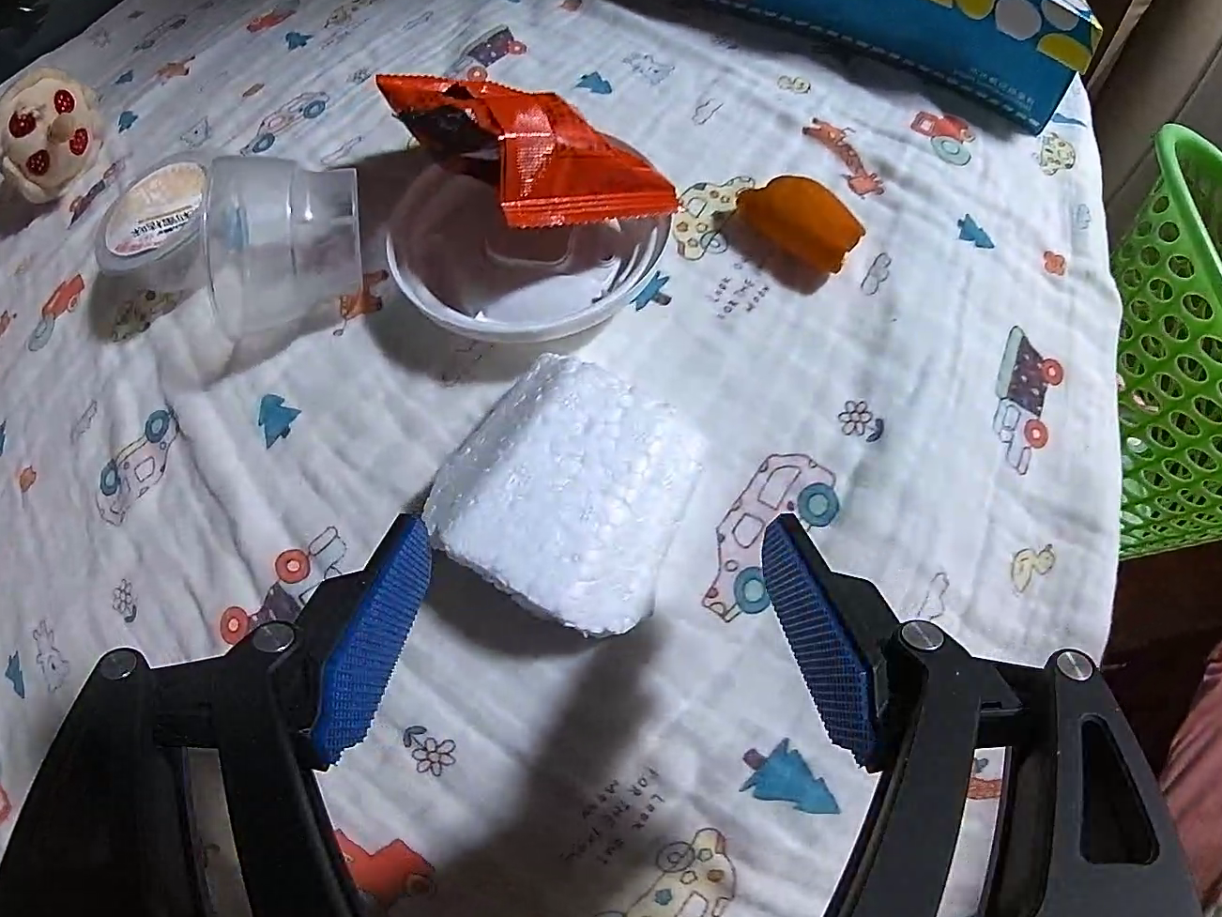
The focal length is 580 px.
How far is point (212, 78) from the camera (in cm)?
27.2
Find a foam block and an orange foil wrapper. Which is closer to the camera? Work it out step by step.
Foam block: at (564, 500), depth ≈ 12.5 cm
Orange foil wrapper: at (554, 166), depth ≈ 15.2 cm
Depths: 12.5 < 15.2
Closer: foam block
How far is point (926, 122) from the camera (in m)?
0.231
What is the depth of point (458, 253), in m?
0.194
